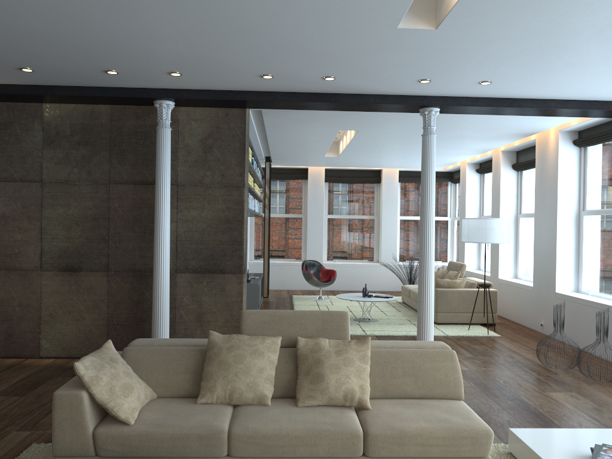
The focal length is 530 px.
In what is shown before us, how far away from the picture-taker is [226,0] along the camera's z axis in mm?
3408

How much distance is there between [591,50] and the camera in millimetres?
4220

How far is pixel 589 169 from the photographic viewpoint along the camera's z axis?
24.6 ft

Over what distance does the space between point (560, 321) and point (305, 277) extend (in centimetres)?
585

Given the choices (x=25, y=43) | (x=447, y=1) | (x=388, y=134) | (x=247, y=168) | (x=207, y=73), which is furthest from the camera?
(x=388, y=134)

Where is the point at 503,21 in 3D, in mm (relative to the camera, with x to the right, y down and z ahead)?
(1368, -1438, 3670)

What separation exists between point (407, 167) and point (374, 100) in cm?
703

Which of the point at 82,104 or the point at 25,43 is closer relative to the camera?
the point at 25,43

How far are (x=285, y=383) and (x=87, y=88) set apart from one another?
153 inches

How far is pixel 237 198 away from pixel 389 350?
2972mm

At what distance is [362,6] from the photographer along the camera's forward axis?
3454mm

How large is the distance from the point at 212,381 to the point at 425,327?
3106 mm

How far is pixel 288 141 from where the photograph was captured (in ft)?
29.7

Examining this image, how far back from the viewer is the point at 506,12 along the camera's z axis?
139 inches

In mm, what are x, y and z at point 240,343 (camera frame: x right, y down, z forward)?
(-443, 774, 3586)

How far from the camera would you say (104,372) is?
3171 mm

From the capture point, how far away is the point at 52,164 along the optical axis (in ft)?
19.7

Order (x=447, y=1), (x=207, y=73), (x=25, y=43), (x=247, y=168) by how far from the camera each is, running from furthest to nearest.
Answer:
1. (x=247, y=168)
2. (x=207, y=73)
3. (x=25, y=43)
4. (x=447, y=1)

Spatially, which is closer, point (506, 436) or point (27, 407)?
point (506, 436)

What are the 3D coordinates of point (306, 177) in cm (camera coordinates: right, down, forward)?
(2, -128, 1312)

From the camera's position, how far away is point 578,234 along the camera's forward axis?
7.65 metres

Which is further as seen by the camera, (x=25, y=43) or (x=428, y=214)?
(x=428, y=214)

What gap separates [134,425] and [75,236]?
139 inches
